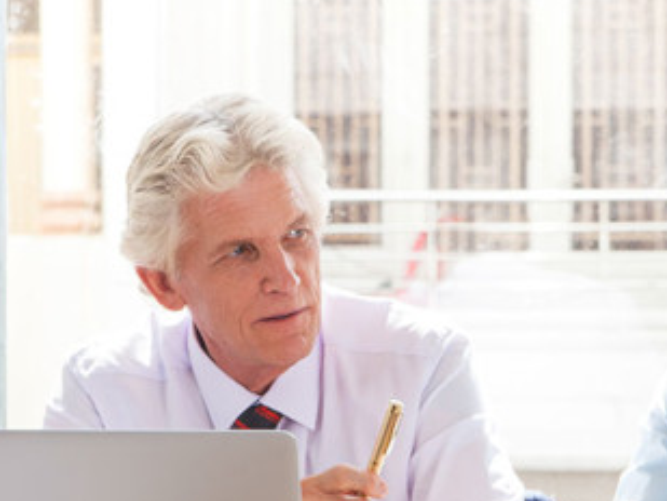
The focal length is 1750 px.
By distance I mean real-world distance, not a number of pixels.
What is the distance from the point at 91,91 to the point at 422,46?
0.66 meters

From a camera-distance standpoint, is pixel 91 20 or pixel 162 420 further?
pixel 91 20

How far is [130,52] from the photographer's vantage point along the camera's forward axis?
3486mm

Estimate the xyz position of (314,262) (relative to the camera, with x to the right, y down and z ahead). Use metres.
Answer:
(-0.03, 0.02, 2.44)

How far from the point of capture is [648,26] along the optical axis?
3360 mm

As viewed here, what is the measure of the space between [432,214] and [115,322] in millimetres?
686

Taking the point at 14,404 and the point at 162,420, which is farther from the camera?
the point at 14,404

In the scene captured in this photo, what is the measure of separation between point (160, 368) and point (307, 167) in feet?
1.16

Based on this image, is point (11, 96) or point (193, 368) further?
point (11, 96)

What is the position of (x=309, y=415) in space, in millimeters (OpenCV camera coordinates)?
(-33, 230, 2421)

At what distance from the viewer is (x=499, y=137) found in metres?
3.40

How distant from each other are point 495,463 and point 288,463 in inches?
30.3

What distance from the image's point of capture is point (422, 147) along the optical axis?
3428 millimetres

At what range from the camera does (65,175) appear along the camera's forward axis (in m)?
3.51

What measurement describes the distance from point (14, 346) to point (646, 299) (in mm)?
1272

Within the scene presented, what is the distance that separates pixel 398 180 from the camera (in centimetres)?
345

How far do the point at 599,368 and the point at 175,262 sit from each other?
4.08 ft

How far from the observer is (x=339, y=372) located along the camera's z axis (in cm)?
245

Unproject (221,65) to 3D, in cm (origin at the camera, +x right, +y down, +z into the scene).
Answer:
(-22, -36, 348)

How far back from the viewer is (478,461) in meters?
2.33

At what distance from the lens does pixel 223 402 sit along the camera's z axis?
8.01ft
